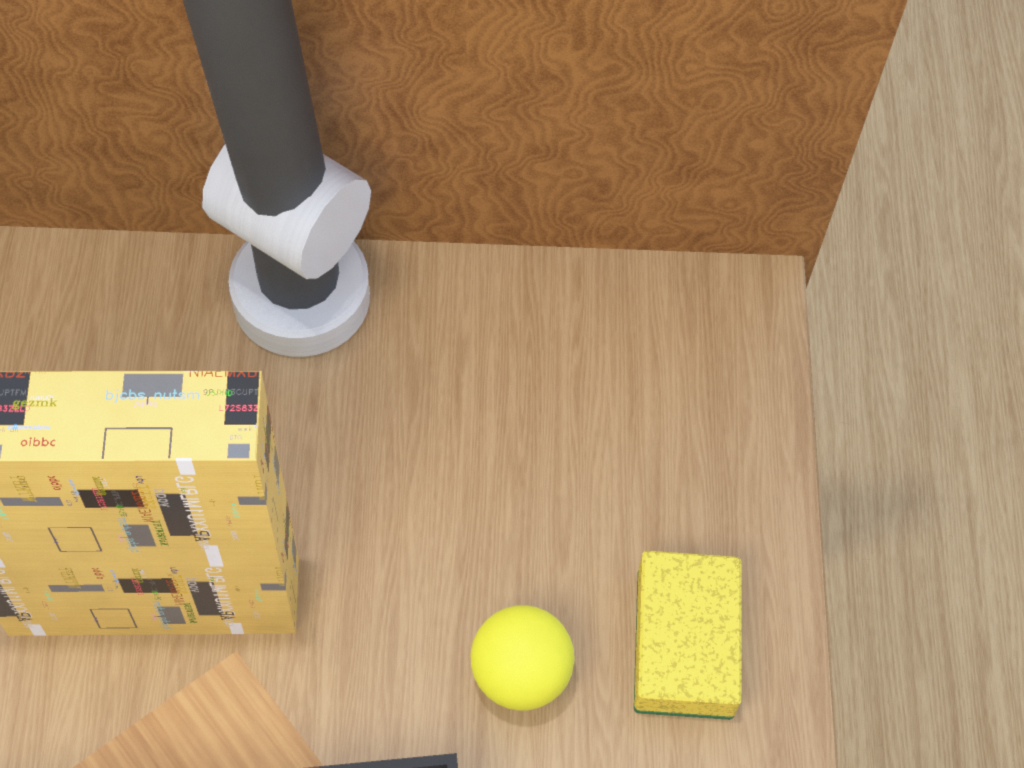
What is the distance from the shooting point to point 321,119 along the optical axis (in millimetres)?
1162

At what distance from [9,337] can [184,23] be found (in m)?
0.298

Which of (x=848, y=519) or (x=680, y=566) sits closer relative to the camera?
(x=680, y=566)

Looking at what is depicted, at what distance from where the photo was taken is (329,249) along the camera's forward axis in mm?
1149

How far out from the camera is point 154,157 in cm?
120.6

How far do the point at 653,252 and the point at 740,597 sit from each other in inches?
11.58

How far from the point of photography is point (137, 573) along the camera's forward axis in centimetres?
104.4

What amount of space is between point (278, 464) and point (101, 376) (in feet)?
0.457

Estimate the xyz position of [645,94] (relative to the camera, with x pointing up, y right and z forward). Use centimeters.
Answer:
(19.0, 8.8, 113.0)

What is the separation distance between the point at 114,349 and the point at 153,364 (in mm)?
31

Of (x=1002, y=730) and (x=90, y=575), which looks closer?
(x=90, y=575)

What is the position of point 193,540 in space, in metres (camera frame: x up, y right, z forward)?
(-0.091, -0.185, 1.002)

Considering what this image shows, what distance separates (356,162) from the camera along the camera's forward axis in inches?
47.45

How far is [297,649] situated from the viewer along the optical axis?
113.9cm

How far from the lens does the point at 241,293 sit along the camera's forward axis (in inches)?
48.26

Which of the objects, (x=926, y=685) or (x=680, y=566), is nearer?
(x=680, y=566)

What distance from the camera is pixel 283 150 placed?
1.047m
